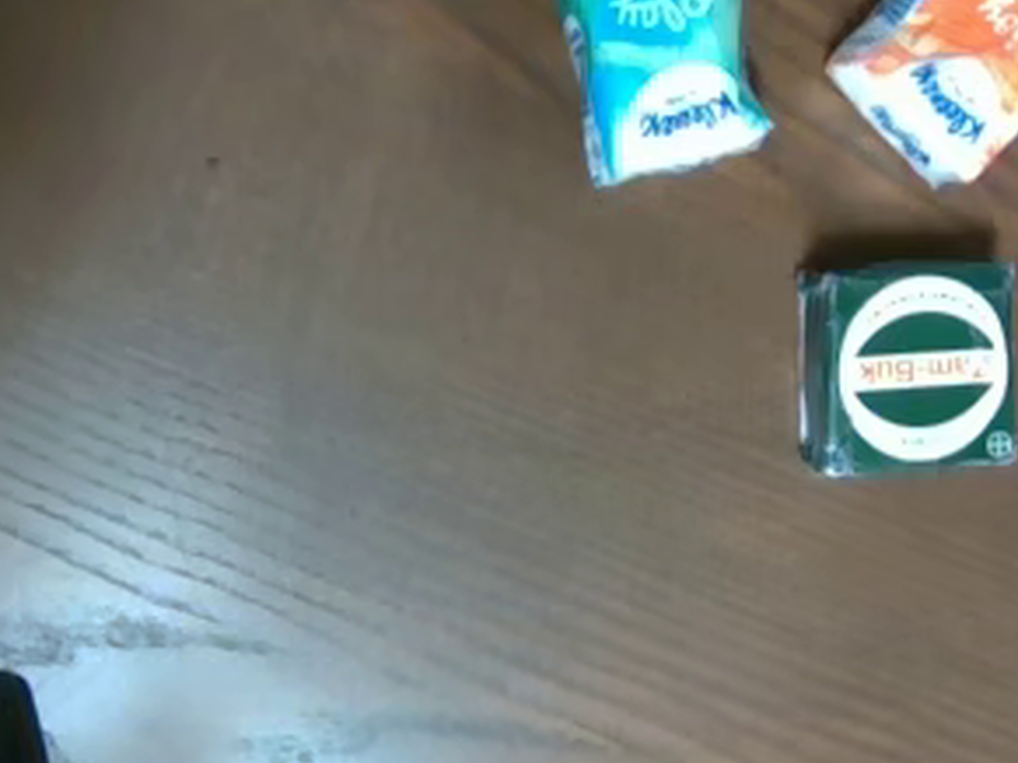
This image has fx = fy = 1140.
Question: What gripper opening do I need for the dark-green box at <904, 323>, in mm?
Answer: 65

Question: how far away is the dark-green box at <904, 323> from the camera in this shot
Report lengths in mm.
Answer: 340

